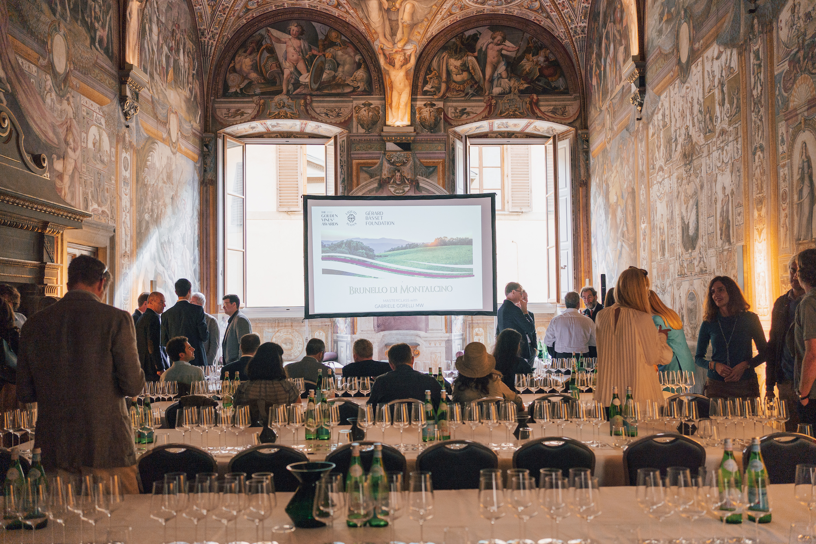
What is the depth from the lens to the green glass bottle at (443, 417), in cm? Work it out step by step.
Edges: (441, 389), (446, 439)
Actual span across the view ≈ 31.6 cm
Span in pixels = √((446 - 441)² + (439 - 389)²) = 50 px
Focal length ≈ 730 px
Depth = focal length · actual span / span in pixels = 730 · 31.6 / 50 = 461.4 cm
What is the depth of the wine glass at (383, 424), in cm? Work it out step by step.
Edges: (383, 403), (383, 442)
Actual span across the view ≈ 22.7 cm
Span in pixels = 442 - 403 = 39 px
Depth = focal length · actual span / span in pixels = 730 · 22.7 / 39 = 424.9 cm
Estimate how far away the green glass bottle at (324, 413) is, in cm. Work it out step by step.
Edges: (323, 392), (323, 439)
Actual span across the view ≈ 30.6 cm
Span in pixels = 439 - 392 = 47 px
Depth = focal length · actual span / span in pixels = 730 · 30.6 / 47 = 475.3 cm
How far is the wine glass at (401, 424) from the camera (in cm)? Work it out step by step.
Edges: (402, 402), (402, 452)
Actual span across the view ≈ 28.7 cm
Span in pixels = 452 - 402 = 50 px
Depth = focal length · actual span / span in pixels = 730 · 28.7 / 50 = 419.0 cm
